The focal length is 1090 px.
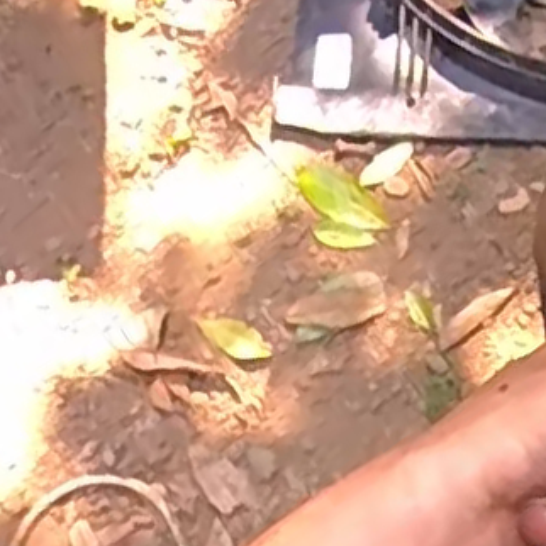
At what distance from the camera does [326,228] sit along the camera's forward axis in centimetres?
77.6

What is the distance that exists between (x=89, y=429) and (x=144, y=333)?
73mm

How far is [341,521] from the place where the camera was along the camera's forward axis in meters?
0.302

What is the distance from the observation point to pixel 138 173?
814 mm

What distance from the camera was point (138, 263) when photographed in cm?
77.7

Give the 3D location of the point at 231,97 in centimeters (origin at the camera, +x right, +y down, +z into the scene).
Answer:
(-3.1, -13.5, 84.1)

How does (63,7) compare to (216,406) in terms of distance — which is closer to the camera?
(216,406)

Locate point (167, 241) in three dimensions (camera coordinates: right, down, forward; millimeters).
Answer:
(-75, -22, 782)

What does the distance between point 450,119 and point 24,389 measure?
0.361 meters

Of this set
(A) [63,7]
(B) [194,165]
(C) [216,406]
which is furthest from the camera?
(A) [63,7]

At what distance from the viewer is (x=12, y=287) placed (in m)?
0.766

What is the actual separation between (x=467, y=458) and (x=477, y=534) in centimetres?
2.3

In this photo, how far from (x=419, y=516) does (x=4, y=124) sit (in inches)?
24.47

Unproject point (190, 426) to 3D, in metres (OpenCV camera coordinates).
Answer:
(-0.052, 0.098, 0.702)

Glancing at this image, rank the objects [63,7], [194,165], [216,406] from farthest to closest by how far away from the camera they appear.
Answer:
[63,7]
[194,165]
[216,406]

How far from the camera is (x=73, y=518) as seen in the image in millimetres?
681

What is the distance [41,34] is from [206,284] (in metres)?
0.276

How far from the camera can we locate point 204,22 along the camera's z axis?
883 mm

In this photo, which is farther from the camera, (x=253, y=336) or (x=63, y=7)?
(x=63, y=7)

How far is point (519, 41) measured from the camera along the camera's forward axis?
83.3 centimetres

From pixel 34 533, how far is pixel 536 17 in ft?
1.788

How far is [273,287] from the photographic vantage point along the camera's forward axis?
2.470 feet

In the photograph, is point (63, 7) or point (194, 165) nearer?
point (194, 165)
